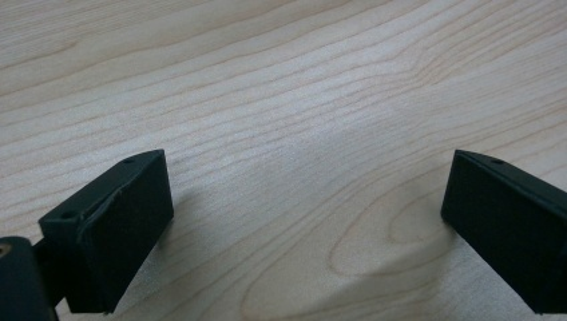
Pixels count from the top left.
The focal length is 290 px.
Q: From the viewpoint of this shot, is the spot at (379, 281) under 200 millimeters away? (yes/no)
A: yes
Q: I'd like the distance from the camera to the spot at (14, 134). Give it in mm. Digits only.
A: 119
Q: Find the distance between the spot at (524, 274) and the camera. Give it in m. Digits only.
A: 0.067
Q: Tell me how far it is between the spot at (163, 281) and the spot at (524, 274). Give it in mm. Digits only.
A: 101
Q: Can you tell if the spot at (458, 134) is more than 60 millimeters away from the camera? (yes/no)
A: yes
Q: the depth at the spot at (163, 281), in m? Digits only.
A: 0.097
